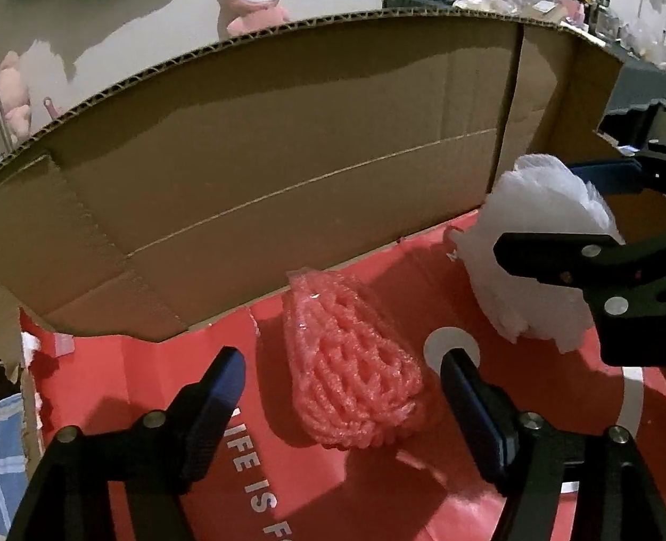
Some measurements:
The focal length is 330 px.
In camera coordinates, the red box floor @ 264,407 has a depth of 152 millimetres.
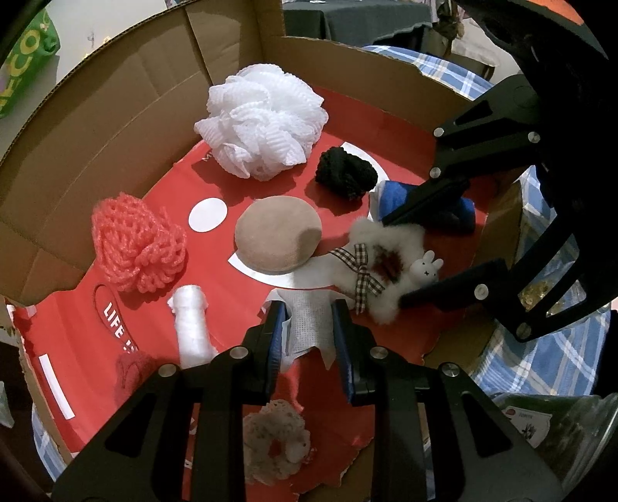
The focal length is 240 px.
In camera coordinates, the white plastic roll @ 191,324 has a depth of 106 millimetres.
